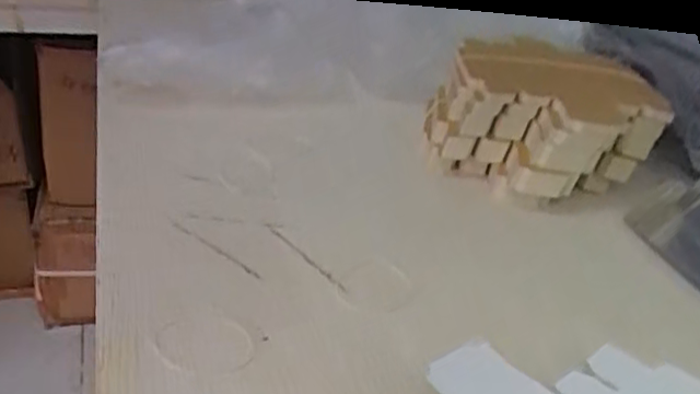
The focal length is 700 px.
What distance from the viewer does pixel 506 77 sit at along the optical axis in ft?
2.035

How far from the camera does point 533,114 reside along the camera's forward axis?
61.2 cm

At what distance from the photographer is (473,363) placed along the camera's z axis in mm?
364

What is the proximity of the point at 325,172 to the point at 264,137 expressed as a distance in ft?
0.303

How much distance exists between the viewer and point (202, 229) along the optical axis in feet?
1.824

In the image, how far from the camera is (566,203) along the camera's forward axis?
0.632 metres

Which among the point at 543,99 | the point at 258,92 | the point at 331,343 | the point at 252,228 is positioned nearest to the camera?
the point at 331,343

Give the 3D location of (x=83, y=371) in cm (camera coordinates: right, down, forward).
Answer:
(-50.6, 33.1, 132.6)

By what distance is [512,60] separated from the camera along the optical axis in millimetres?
618

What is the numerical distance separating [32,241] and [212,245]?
3.248 feet

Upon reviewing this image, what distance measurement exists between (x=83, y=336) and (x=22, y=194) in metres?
0.311

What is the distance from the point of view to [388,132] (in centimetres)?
76.3

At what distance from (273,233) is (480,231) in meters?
0.189

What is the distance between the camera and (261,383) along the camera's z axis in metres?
0.487

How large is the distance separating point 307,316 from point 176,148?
0.351 meters

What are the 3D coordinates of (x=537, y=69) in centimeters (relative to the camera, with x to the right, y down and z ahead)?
(16.4, -11.2, 61.1)

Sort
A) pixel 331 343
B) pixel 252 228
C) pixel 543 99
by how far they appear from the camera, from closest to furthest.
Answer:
pixel 331 343
pixel 252 228
pixel 543 99

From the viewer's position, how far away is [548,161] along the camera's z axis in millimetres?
588

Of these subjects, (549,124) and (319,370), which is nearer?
(319,370)

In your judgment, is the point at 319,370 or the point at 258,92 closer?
the point at 319,370

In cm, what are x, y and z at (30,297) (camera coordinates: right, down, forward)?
(-67.7, 21.2, 147.8)

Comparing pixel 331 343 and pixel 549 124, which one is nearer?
pixel 331 343

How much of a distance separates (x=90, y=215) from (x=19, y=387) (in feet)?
1.132
